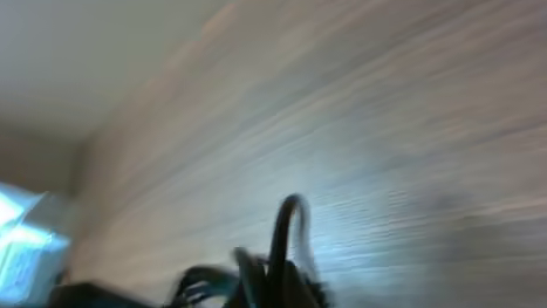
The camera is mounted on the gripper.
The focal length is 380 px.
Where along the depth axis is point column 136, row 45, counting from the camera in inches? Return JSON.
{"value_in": 25.3}
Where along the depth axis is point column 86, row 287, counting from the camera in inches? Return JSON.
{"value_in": 8.7}
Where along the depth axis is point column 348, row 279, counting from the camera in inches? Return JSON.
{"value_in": 11.5}
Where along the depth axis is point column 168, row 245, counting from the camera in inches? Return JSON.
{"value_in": 19.9}
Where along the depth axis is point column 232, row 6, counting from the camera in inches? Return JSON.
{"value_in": 21.6}
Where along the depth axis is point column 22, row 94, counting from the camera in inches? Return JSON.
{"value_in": 29.8}
